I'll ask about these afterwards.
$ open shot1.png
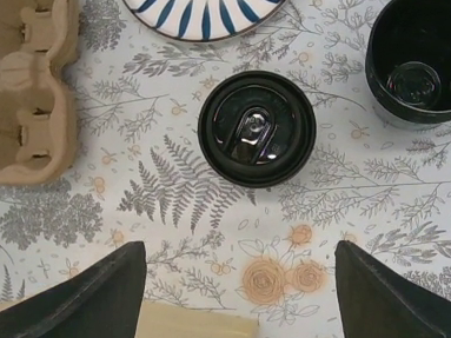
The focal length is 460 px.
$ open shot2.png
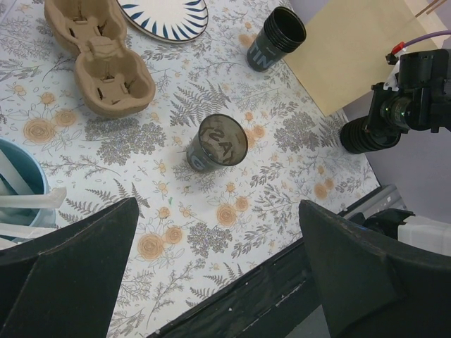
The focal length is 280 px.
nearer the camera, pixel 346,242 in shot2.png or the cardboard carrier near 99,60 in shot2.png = pixel 346,242 in shot2.png
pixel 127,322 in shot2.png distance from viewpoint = 38.4 cm
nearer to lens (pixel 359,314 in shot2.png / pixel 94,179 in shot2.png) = pixel 359,314 in shot2.png
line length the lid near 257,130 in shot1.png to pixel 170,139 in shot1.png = 15.0 cm
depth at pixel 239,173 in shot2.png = 54.7 cm
